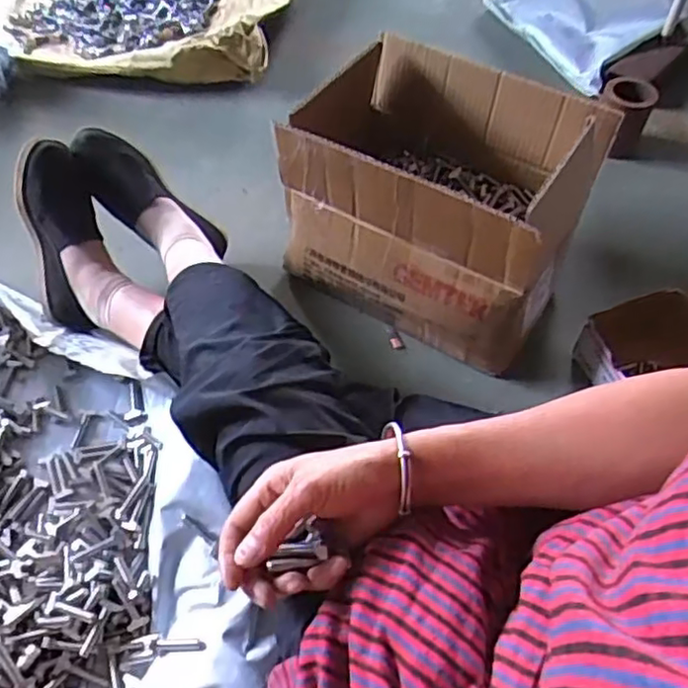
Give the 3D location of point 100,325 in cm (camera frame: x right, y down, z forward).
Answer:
(-32.4, -2.4, 85.9)

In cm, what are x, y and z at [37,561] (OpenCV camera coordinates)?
(-32.7, 23.2, 68.9)

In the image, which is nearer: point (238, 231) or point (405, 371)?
point (405, 371)

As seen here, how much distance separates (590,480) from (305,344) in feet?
0.90

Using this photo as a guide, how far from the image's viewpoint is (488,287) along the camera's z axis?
744mm

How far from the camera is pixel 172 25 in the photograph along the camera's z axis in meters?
1.35

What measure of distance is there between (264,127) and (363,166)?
22.12 inches

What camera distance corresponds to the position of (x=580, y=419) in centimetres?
39.8

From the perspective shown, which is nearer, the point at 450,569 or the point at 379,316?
the point at 450,569

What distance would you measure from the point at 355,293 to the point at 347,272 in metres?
0.03

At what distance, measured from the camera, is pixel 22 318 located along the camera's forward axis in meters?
0.90

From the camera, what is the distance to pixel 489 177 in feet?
3.00

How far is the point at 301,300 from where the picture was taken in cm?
97.2

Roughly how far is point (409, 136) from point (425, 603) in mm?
697

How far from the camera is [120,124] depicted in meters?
1.20

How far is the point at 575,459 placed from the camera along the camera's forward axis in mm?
399

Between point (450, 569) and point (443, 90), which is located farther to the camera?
point (443, 90)

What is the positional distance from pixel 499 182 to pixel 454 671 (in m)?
0.71

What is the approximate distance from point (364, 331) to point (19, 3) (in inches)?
44.69

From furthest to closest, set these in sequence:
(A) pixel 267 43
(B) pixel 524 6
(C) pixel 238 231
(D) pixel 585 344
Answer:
(B) pixel 524 6 → (A) pixel 267 43 → (C) pixel 238 231 → (D) pixel 585 344

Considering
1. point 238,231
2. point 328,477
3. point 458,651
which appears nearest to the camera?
point 458,651

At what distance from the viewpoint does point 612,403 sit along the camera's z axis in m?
0.40

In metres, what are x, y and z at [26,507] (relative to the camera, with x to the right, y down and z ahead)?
(-0.365, 0.188, 0.743)
